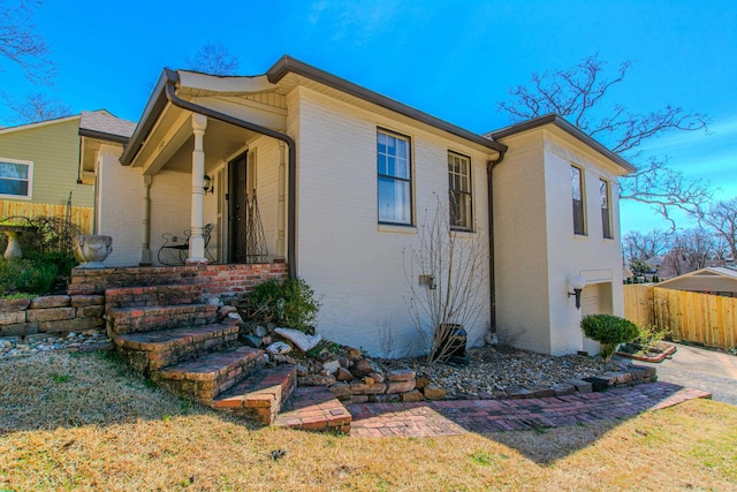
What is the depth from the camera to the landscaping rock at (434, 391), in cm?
432.4
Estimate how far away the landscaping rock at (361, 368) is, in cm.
438.7
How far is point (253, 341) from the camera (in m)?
4.102
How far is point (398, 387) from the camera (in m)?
4.270
